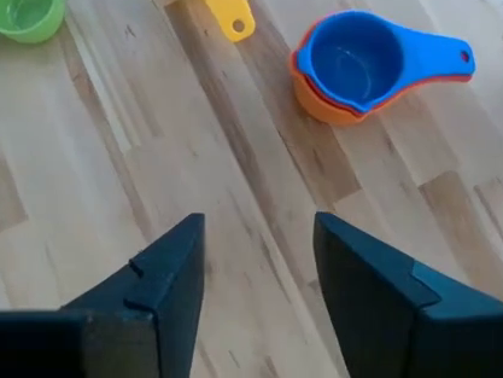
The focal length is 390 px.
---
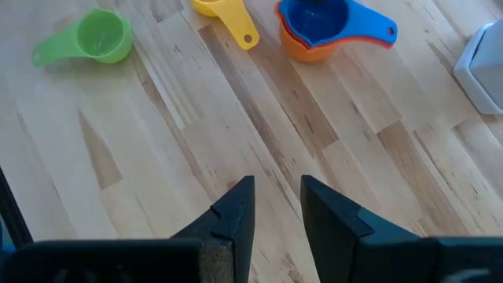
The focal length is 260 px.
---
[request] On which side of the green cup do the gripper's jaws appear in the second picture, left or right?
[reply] right
